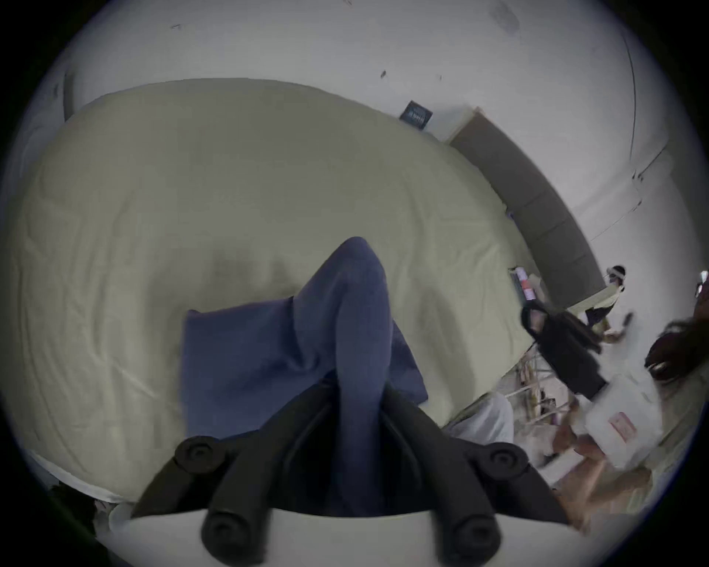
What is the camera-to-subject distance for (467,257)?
1.424 feet

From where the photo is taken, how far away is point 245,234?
222mm

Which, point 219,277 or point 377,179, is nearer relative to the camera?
point 219,277

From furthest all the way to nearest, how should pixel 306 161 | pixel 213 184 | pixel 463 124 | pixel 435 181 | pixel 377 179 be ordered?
pixel 463 124 → pixel 435 181 → pixel 377 179 → pixel 306 161 → pixel 213 184

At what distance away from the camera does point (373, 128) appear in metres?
0.562

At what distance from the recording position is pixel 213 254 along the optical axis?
19.5cm

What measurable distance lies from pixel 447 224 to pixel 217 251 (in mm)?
456

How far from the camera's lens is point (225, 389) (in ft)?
0.463

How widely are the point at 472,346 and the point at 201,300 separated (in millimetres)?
408

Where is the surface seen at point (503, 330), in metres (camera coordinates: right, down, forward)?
(0.344, 0.106, 0.400)

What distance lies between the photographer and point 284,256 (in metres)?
0.236

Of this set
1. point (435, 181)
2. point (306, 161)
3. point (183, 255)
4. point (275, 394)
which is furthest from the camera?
point (435, 181)

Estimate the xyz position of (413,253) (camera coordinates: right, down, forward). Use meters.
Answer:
(0.100, -0.053, 0.345)

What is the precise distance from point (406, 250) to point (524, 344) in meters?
0.455

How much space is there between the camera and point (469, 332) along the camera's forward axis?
33.6cm

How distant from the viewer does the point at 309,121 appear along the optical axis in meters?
0.408

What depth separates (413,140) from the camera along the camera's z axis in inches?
26.53

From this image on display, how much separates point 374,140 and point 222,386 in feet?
2.087

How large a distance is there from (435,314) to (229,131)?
0.496m

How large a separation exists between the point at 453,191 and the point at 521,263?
0.378 m

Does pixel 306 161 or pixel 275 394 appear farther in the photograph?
pixel 306 161

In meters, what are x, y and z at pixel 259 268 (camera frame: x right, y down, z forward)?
(-0.106, -0.018, 0.215)

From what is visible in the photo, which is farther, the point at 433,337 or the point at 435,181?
the point at 435,181
